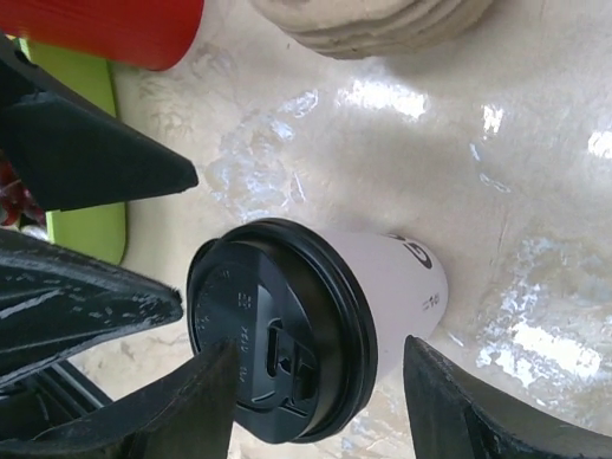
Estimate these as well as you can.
1. How much more forward travel do the fingers need to be level with the coffee at (292, 333), in millimeters?
9 mm
2. In which direction and by how much should the end effector translate sideways to align with the coffee at (292, 333), in millimeters?
9 mm left
